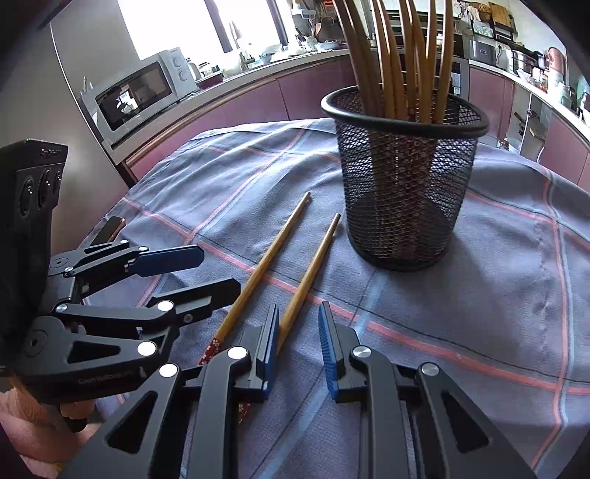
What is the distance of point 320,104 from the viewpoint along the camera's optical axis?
1.08 meters

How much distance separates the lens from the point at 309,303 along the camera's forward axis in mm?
138

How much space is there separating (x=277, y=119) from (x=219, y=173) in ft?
2.51

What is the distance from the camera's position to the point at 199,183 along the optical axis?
0.27m

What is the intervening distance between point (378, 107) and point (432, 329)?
0.445ft

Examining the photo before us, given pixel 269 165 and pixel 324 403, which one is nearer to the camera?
pixel 324 403

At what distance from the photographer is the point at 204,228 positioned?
20.5 cm

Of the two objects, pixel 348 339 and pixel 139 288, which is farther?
pixel 139 288

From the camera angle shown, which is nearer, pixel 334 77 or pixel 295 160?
pixel 295 160

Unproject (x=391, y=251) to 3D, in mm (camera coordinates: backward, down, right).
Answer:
(-129, -3, 57)

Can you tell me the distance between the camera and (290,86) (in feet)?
2.75

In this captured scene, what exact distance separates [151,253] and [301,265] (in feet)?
0.35

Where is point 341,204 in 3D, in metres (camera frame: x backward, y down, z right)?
(-0.185, -0.043, 0.038)

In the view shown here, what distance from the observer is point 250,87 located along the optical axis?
0.68 m

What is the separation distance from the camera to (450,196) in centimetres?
8.9

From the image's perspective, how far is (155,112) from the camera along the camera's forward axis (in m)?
0.59

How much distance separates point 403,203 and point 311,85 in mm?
1225

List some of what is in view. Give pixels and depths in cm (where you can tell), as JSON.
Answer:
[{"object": "black mesh holder", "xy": [404, 181]}, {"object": "microwave", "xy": [140, 92], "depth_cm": 50.1}]
